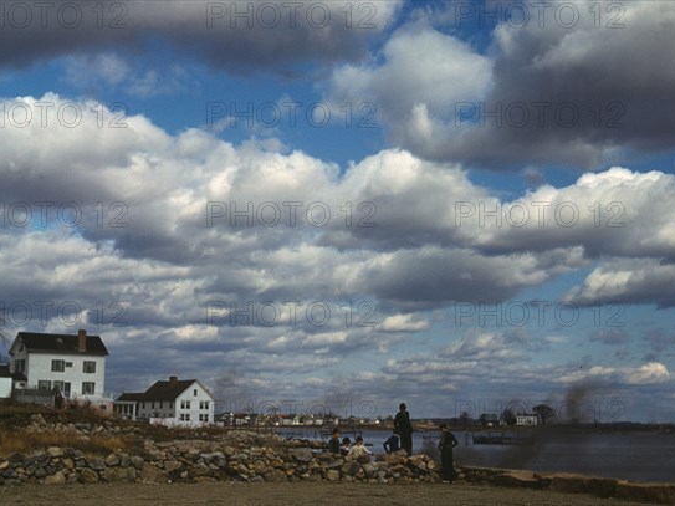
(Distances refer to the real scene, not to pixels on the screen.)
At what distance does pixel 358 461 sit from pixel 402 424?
8.98 feet

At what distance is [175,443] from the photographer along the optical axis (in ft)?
145

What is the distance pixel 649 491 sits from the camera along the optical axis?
65.6 feet

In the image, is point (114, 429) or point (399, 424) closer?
point (399, 424)

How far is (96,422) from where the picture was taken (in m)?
52.3

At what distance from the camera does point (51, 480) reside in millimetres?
22757

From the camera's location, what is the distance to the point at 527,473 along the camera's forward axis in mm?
24334

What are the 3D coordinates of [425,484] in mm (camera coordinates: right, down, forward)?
(2400, 6288, 25010)

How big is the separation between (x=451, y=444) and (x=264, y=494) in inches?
258

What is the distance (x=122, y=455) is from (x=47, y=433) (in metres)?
13.8

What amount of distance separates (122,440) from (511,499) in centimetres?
2149

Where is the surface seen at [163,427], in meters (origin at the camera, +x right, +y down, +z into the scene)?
(-13.28, 13.28, 69.99)

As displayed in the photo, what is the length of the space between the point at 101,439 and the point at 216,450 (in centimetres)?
1129

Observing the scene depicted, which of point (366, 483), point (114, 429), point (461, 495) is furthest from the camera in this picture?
point (114, 429)

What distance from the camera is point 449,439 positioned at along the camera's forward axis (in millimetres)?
25595

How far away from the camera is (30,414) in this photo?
48.4m

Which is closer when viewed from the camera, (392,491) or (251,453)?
(392,491)

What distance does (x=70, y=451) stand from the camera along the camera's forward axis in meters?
23.6

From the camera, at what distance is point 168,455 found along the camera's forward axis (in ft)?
82.5

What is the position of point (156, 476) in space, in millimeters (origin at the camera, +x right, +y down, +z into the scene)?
(-4754, 5861, 24015)

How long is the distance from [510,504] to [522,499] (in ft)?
4.24

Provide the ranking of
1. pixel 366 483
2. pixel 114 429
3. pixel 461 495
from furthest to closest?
pixel 114 429
pixel 366 483
pixel 461 495
